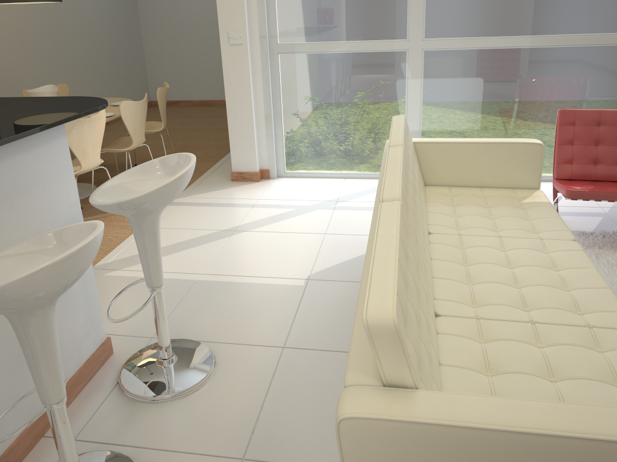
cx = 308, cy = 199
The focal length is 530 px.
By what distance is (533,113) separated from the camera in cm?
467

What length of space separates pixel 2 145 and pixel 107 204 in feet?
1.34

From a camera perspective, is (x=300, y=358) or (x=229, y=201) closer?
(x=300, y=358)

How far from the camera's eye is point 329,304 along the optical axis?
9.86ft

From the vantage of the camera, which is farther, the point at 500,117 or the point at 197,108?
the point at 197,108

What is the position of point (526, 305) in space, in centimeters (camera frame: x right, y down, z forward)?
(87, 42, 213)

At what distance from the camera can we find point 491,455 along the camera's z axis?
1137 millimetres

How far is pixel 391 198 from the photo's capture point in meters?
1.94

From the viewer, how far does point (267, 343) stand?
2682 millimetres

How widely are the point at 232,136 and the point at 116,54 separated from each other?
4.40 meters

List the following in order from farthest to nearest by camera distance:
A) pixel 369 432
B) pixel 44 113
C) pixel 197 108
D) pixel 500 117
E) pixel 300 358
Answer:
pixel 197 108 > pixel 500 117 > pixel 300 358 > pixel 44 113 > pixel 369 432

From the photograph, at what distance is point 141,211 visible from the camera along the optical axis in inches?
81.7

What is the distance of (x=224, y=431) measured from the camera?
84.1 inches

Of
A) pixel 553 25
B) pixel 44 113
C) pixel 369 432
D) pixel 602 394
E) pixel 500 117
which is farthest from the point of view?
pixel 500 117

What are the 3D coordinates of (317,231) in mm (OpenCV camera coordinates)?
(70, 237, 3982)

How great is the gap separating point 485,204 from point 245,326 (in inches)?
62.0

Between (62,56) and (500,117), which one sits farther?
(62,56)

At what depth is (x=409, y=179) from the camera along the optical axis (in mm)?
2451

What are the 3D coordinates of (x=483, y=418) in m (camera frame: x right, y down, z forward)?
(0.37, 0.47, 1.14)

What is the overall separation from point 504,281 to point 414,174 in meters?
0.80

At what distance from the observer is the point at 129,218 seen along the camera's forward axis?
217cm

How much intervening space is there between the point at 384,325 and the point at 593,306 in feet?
4.27

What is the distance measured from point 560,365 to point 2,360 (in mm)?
1945
